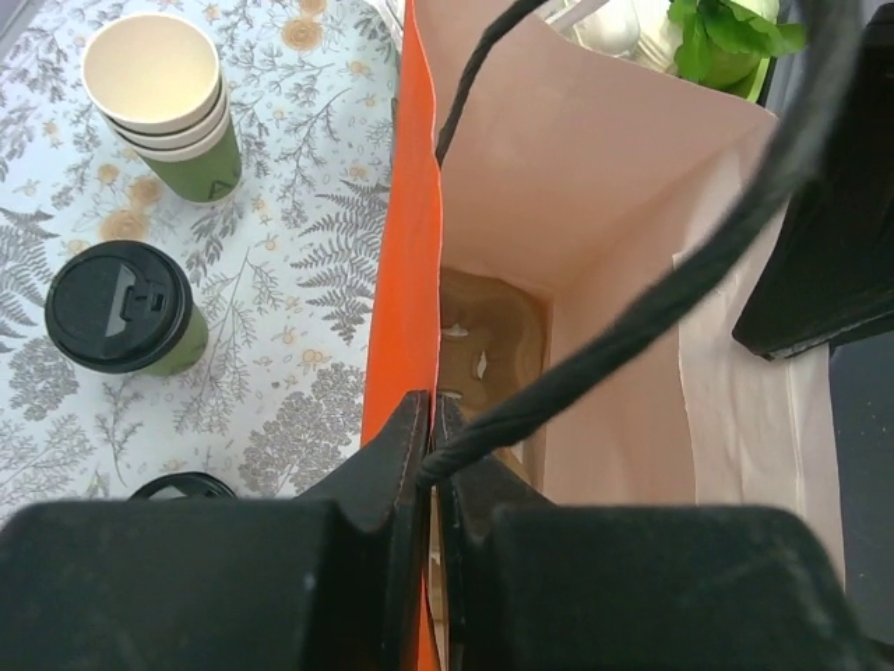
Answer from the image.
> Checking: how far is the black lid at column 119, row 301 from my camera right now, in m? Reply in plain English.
The camera sees the black lid at column 119, row 301 at a depth of 0.352 meters.
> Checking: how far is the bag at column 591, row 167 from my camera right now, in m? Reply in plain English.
The camera sees the bag at column 591, row 167 at a depth of 0.329 meters.
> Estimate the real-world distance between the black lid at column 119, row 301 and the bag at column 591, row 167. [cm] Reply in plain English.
The vector from the black lid at column 119, row 301 to the bag at column 591, row 167 has a length of 31.0 centimeters.
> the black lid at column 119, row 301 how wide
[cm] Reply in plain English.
The real width of the black lid at column 119, row 301 is roughly 8.8 centimeters.
